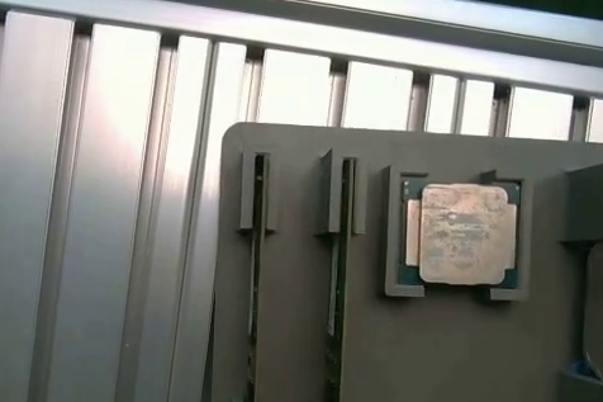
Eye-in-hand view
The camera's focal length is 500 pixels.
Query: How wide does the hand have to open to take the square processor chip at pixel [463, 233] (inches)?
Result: About 1.7in.
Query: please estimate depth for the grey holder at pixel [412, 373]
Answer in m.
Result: About 0.227m.
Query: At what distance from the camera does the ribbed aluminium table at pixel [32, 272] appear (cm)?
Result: About 22.7cm.
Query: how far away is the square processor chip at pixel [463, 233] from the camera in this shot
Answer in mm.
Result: About 215mm.
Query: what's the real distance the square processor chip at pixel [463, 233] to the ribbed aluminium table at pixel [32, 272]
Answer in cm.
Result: About 19.2cm.
